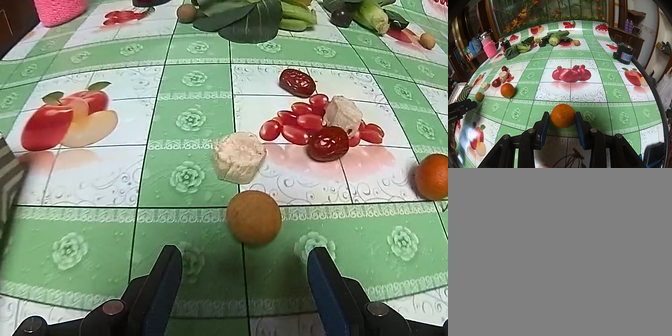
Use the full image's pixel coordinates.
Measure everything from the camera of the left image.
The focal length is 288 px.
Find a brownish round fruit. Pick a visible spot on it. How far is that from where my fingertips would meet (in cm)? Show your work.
Where the fingertips would meet: at (243, 260), depth ~ 13.1 cm
Brownish round fruit: at (254, 217), depth ~ 13.4 cm
Ahead = object depth - fingertip depth = 13.4 - 13.1 = 0.3 cm
Right of the fingertips ~ 0.5 cm
Down from the fingertips ~ -2.0 cm
Straight-line distance = sqrt(ahead**2 + right**2 + down**2) = sqrt(0.3**2 + 0.5**2 + (-2.0)**2) = 2.1 cm
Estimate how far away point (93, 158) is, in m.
0.172
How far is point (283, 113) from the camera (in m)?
0.204
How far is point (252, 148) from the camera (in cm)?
16.4
